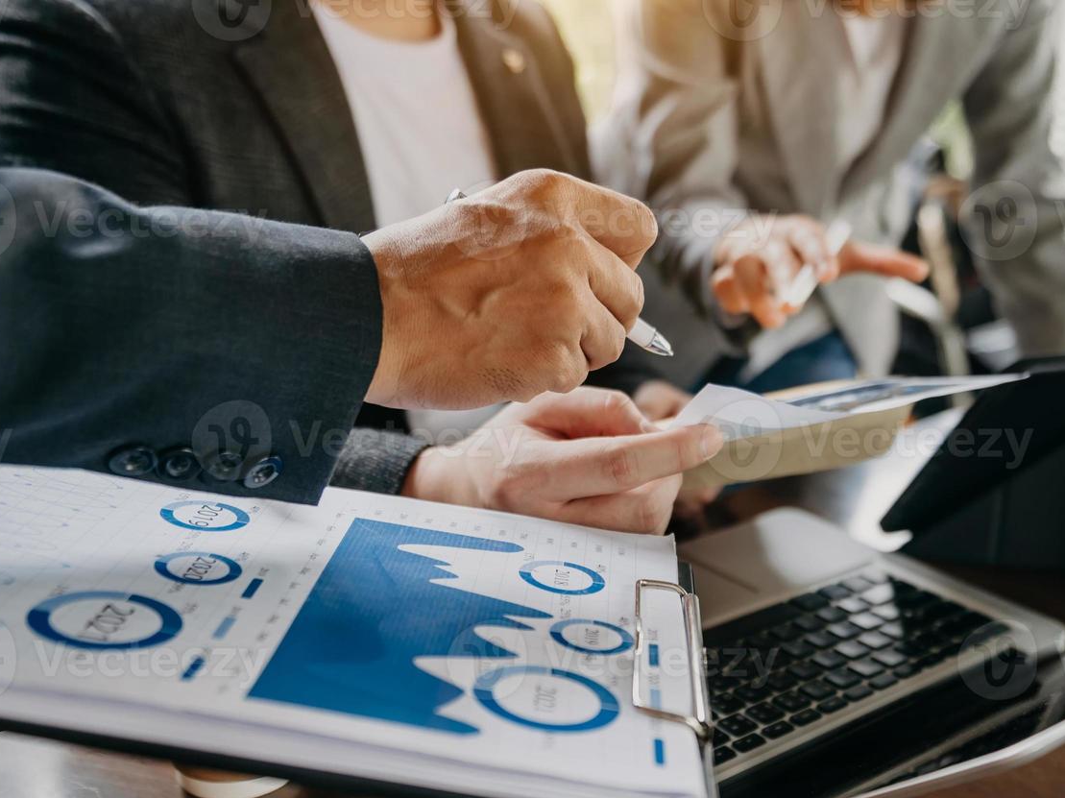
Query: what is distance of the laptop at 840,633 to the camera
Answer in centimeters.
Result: It's about 73.3 centimeters away.
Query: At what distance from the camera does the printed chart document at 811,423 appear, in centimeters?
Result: The camera is 67.6 centimeters from the printed chart document at 811,423.
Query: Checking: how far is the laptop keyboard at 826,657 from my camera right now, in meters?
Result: Looks like 0.704 meters.
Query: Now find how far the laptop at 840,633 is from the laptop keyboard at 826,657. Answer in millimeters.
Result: Approximately 34 millimeters.
